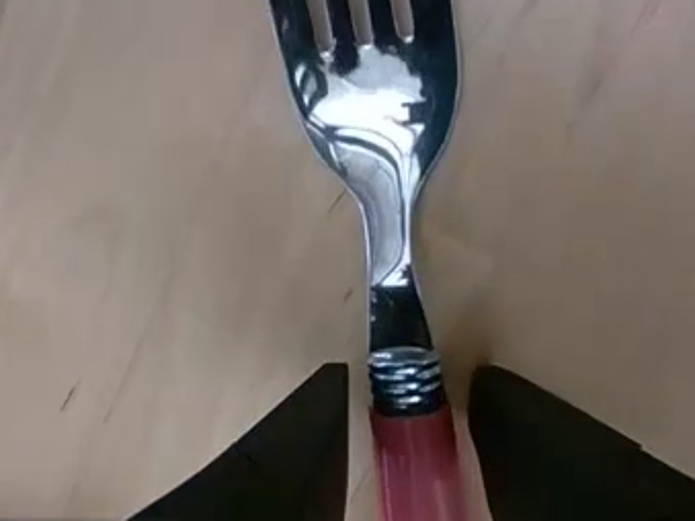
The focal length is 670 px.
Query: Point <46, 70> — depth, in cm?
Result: 11.3 centimeters.
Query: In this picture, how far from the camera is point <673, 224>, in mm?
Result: 95 millimeters.
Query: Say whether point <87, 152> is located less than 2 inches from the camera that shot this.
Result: Nope.
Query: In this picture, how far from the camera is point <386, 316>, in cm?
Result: 10.3 centimeters.
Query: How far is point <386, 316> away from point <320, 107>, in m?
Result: 0.033 meters.
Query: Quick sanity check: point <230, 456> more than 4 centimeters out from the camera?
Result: Yep.
